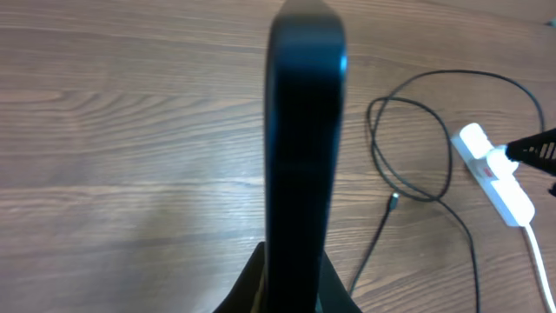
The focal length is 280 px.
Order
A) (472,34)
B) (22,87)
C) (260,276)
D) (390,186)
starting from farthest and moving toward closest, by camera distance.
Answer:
1. (472,34)
2. (390,186)
3. (22,87)
4. (260,276)

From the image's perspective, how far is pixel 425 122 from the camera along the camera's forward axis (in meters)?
0.532

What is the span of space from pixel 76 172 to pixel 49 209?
0.049m

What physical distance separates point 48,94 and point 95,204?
15.3 cm

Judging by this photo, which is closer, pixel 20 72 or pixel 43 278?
pixel 43 278

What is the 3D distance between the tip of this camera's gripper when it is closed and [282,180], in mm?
56

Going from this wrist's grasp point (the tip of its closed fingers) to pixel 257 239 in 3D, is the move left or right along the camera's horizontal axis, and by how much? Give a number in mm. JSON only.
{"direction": "left", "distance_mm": 28}

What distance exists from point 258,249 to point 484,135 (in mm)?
616

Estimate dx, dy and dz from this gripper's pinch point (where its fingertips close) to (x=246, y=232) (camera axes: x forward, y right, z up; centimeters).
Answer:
(29.0, -4.3, -6.9)

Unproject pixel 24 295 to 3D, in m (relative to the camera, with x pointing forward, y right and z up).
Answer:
(0.300, -0.272, -0.148)

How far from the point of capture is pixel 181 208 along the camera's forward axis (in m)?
0.368

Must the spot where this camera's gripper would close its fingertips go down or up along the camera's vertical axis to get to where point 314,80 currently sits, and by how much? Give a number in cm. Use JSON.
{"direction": "up", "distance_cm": 4.5}

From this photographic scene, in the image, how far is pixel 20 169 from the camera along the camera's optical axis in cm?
32.4

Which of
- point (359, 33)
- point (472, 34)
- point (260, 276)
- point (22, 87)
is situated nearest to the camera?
point (260, 276)

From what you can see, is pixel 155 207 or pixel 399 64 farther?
pixel 399 64

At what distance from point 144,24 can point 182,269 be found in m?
0.349

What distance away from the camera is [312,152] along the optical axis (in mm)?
45

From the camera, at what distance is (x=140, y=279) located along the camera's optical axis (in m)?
0.335

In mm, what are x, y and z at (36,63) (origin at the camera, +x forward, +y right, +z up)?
(356, -309, 120)

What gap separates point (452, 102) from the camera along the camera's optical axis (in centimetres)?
56.7

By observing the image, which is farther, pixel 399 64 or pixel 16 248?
pixel 399 64

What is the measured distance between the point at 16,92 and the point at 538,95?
991 mm

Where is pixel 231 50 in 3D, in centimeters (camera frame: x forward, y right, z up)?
(44.4, -7.4, 16.7)

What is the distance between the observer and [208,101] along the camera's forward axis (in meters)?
0.413

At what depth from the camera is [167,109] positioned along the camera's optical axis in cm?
39.2

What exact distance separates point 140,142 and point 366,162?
344mm

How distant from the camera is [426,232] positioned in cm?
47.5
